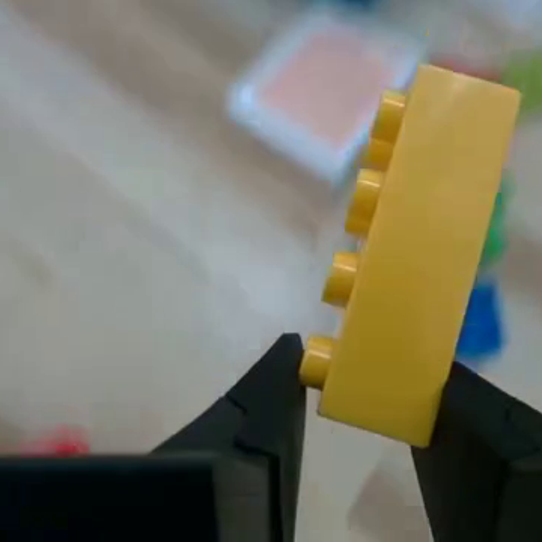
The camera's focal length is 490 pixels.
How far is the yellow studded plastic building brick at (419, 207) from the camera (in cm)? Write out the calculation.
Real size ≈ 6.5 cm
Edge pixels: (358, 426), (457, 74)
Size in the image = √((457 - 358)² + (426 - 74)²) = 366 px
Distance = focal length · real size / size in the image = 490 · 6.5 / 366 = 8.7 cm
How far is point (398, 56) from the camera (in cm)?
26.3
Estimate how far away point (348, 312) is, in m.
0.084
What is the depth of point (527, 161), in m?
0.277
